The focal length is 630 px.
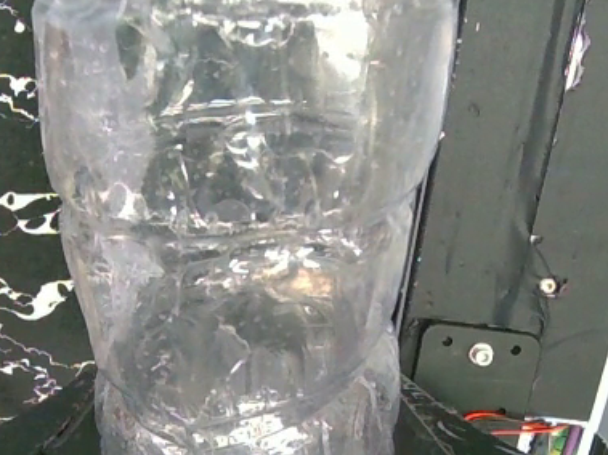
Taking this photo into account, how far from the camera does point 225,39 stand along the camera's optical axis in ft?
0.289

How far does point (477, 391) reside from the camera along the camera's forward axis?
37.1cm

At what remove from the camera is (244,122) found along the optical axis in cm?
9.1

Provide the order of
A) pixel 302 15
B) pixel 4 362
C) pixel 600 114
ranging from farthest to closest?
pixel 4 362 → pixel 600 114 → pixel 302 15

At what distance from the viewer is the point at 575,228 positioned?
1.188ft

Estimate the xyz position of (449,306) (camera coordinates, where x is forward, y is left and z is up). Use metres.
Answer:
(0.371, -0.085, -0.047)

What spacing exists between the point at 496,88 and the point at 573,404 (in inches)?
7.62

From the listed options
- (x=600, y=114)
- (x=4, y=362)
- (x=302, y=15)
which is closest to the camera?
(x=302, y=15)

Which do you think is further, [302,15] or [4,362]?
[4,362]

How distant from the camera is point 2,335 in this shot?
1.239 ft

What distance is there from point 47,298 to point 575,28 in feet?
1.101

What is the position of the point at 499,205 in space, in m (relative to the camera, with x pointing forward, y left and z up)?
(0.362, -0.110, 0.011)

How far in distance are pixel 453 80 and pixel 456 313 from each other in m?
0.131

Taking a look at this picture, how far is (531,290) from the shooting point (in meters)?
0.368

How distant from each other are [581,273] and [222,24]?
1.085 feet

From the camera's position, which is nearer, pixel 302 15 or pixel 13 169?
pixel 302 15

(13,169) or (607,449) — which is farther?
(607,449)

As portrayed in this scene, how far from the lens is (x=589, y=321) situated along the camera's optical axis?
371 millimetres

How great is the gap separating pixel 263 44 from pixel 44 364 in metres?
0.351

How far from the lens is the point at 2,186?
14.30 inches

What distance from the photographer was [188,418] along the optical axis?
0.096 metres

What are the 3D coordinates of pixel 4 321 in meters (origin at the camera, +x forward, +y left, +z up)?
(0.377, 0.188, -0.058)

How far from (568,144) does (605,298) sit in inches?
3.62
